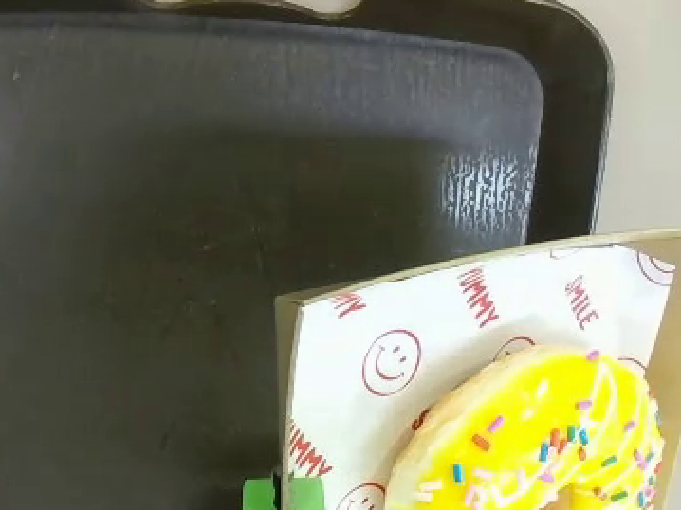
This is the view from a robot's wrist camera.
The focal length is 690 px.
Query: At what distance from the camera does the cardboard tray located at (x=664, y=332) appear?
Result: 200mm
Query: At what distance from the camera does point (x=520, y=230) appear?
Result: 301mm
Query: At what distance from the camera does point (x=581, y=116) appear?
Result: 275mm
